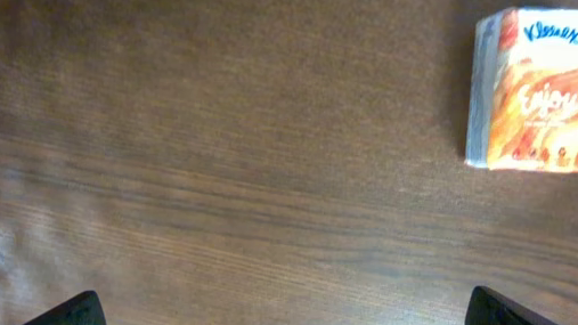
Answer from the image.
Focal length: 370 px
If I'm looking through this camera, how far away is point (281, 103)? Use cm. Reply in plain English. Roughly 20.0cm.
Quick one: depth of point (316, 130)? Use cm. Reply in plain English. Maybe 20.1cm.
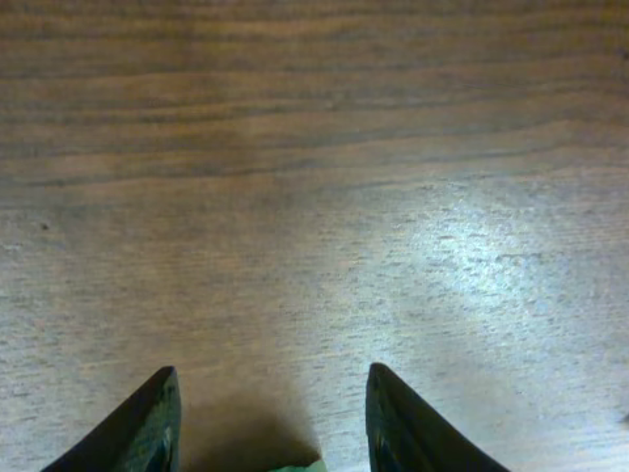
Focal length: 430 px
If I'm looking through this camera, how far away is point (36, 64)? Use cm. Reply in plain English. Roughly 8.6cm.
Quick one: depth of point (392, 118)? Use cm. Reply in plain English. Maybe 11.3cm.
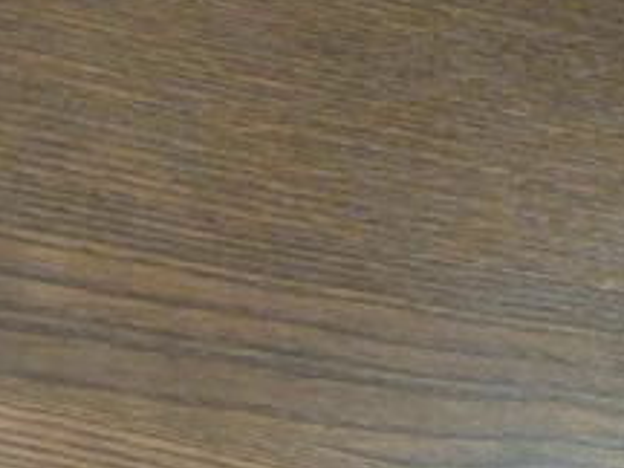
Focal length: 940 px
If I'm looking through this camera, how far away is point (429, 99)? Use cm. Reply in plain English. Roughly 20.0cm.
Quick one: depth of point (556, 229)? Use cm. Reply in plain English. Maybe 20.2cm.
